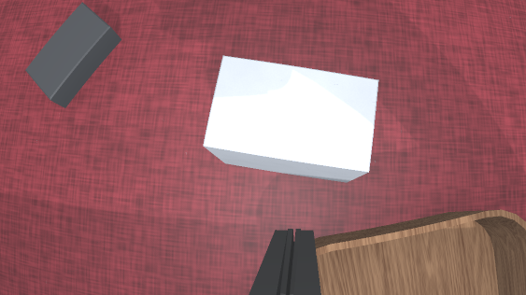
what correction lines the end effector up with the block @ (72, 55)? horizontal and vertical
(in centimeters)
21.2 left, 2.9 up

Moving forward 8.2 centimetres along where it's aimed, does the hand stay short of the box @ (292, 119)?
Yes

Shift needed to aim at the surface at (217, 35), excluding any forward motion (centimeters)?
8.7 left, 2.9 up

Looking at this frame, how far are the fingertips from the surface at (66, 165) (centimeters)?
27.6

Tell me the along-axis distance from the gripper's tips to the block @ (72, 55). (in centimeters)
18.4

